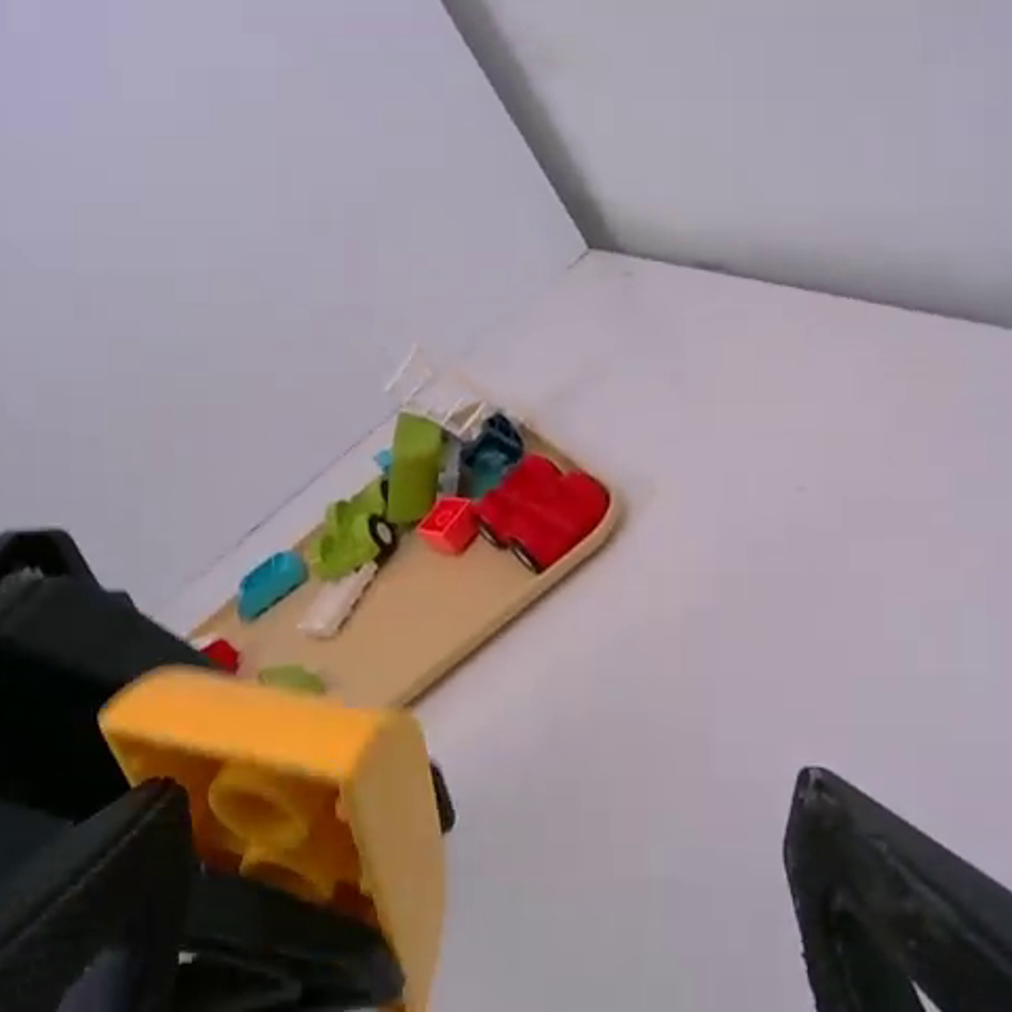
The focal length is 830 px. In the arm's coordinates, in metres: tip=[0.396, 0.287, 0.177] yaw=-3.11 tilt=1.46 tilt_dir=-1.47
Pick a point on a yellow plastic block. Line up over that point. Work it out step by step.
Yellow plastic block: at (313, 800)
Spot straight below the gripper: (487, 818)
Gap right in the picture: about -0.014 m
Gap up in the picture: about -0.001 m
Picture right, in the arm's axes = (cos(yaw), sin(yaw)) = (cos(-3.11), sin(-3.11)) = (-1.000, -0.032)
Picture up, in the arm's axes = (-sin(yaw), cos(yaw)) = (0.032, -1.000)
Move = gap right * picture right + gap up * picture up = -0.014 * (-1.000, -0.032) + (-0.001) * (0.032, -1.000) = (0.014, 0.001) m
New position = tip + move = (0.396, 0.287) + (0.014, 0.001) = (0.410, 0.288) m
Distance to move = sqrt(0.014^2 + 0.001^2) = 0.014 m
Lined up already (within 0.02 m)? 0.014 < 0.02, so yes
